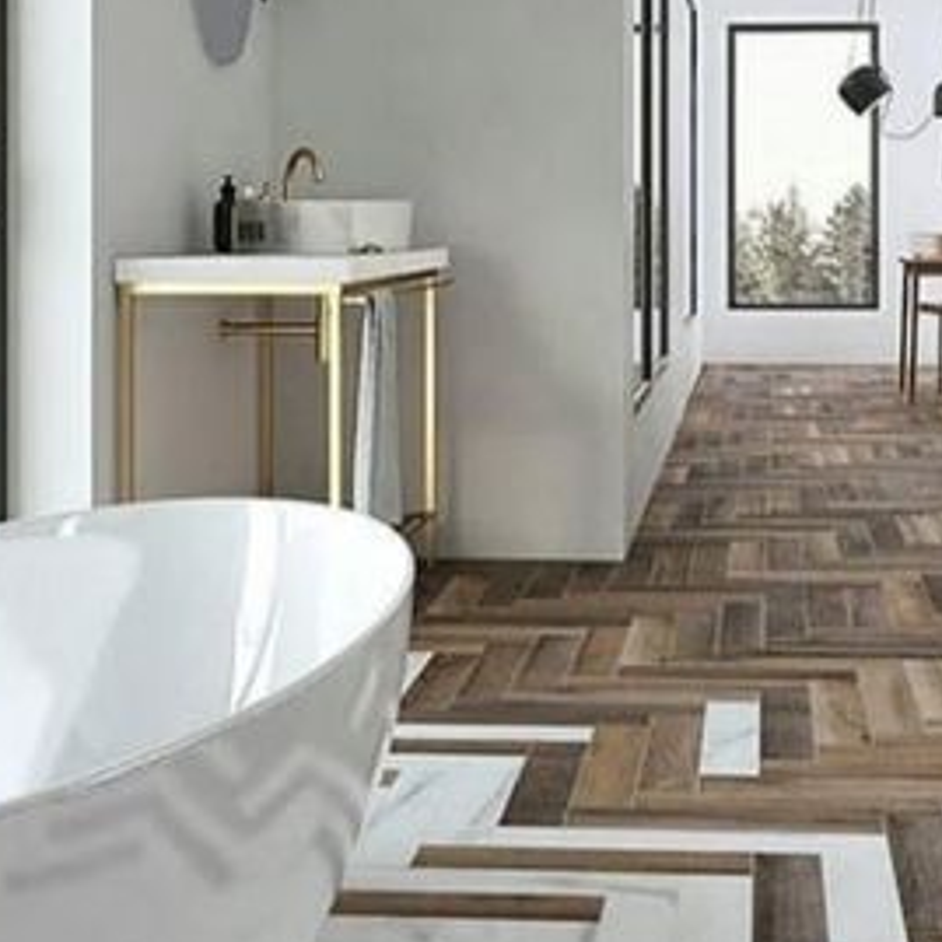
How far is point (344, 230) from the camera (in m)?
4.812
